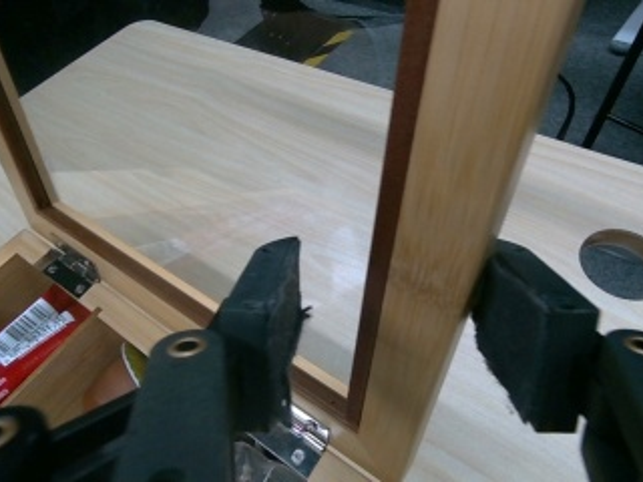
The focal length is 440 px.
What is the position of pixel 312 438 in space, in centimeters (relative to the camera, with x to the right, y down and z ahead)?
(-0.3, 7.1, 15.8)

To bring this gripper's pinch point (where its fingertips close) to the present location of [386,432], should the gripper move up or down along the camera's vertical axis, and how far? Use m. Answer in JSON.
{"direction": "down", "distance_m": 0.050}

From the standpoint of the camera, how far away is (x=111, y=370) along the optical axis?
0.679 ft

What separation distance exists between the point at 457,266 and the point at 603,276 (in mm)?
231

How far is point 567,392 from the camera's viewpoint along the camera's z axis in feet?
0.228

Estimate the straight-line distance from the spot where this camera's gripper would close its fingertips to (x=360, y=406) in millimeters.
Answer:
51

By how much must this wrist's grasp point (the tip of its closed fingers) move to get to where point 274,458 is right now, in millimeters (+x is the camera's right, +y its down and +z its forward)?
(-33, 76, 54)

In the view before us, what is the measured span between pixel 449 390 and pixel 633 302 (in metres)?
0.120

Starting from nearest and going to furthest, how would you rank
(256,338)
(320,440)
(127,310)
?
(256,338) < (320,440) < (127,310)

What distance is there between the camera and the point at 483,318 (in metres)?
0.085

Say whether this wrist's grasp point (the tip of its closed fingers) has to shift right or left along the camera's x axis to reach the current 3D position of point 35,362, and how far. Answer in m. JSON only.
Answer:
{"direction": "left", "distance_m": 0.147}

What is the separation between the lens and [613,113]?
1144 millimetres

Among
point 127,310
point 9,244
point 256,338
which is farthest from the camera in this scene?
point 9,244

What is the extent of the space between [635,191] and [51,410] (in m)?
0.359

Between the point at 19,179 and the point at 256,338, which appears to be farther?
the point at 19,179

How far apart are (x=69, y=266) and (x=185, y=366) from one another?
0.638ft

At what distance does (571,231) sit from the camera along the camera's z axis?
270 millimetres

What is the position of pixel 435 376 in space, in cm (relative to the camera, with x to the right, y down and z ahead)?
(2.4, 2.9, 9.1)

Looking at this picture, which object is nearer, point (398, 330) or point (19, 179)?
point (398, 330)

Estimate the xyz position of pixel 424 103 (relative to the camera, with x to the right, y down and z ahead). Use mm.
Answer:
(15, -20, 63)

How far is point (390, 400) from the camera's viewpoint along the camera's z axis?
11.1 cm

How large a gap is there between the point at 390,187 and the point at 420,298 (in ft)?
0.072

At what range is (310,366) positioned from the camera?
15.7 centimetres

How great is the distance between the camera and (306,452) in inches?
6.16

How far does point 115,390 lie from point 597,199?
30.3cm

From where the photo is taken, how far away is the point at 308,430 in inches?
6.24

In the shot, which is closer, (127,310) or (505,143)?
(505,143)
